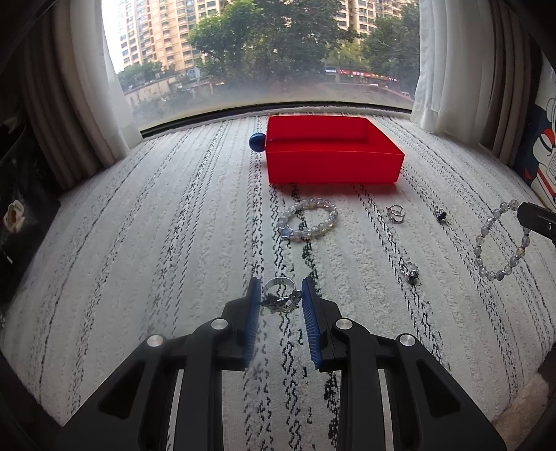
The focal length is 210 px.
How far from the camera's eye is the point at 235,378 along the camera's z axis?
13.5cm

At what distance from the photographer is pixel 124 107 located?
0.451 metres

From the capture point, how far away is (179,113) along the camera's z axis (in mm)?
565

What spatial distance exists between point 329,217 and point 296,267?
2.97 inches

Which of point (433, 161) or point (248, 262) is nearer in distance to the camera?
point (248, 262)

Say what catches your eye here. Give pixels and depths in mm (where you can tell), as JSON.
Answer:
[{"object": "blue ball", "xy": [257, 142], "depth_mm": 329}, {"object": "open tray", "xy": [332, 167], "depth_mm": 274}, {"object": "clear bead bracelet", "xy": [502, 239]}, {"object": "silver ring", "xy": [280, 295]}, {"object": "striped white cloth", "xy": [139, 243], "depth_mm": 242}]

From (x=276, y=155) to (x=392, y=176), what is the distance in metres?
0.176

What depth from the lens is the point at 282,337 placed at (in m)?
0.158

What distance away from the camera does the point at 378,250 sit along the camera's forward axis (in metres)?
0.211

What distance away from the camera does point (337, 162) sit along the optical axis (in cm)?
26.8

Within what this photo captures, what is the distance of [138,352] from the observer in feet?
0.186

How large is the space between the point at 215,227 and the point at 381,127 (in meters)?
0.504

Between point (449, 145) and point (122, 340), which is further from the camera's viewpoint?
point (449, 145)

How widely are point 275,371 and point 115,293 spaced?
19.6 centimetres

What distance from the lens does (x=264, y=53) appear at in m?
0.463

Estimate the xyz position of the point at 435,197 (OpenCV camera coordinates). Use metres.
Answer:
(0.251, -0.053, 0.268)

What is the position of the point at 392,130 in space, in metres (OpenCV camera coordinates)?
(0.311, -0.271, 0.471)

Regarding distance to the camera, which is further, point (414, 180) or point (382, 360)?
point (414, 180)
